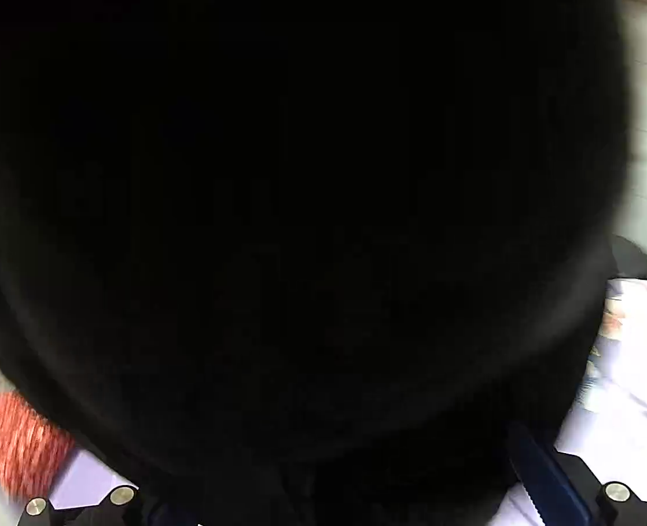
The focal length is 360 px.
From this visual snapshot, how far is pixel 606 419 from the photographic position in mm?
318

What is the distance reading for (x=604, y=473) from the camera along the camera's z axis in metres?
0.259

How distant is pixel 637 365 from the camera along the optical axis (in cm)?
36.9

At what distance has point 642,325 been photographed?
42.7cm

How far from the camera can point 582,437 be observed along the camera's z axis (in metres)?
0.309

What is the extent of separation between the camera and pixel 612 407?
0.329 meters

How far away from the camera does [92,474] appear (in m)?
0.388
